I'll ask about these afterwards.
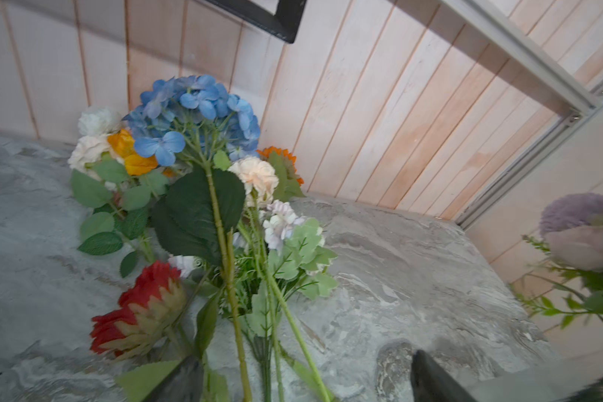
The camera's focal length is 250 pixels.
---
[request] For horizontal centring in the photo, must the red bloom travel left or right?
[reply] Right.
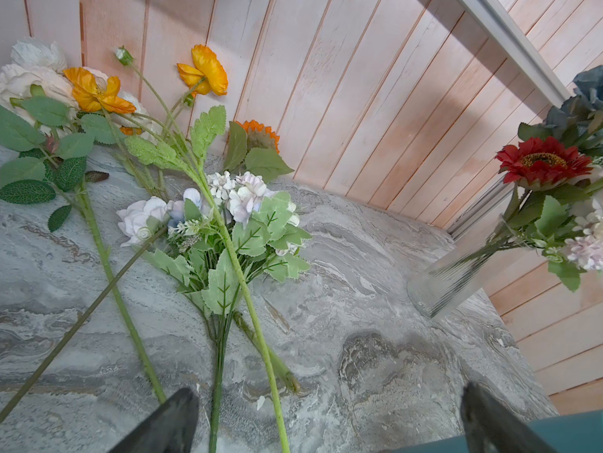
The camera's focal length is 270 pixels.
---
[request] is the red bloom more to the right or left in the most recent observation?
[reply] Right.
